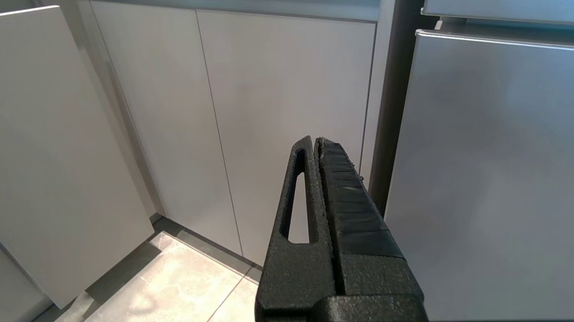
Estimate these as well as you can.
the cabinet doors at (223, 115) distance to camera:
63 cm
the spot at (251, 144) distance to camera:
63 cm
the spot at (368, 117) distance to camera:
47 cm
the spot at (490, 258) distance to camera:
37 cm
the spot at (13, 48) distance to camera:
57 cm
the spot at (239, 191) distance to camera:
74 cm
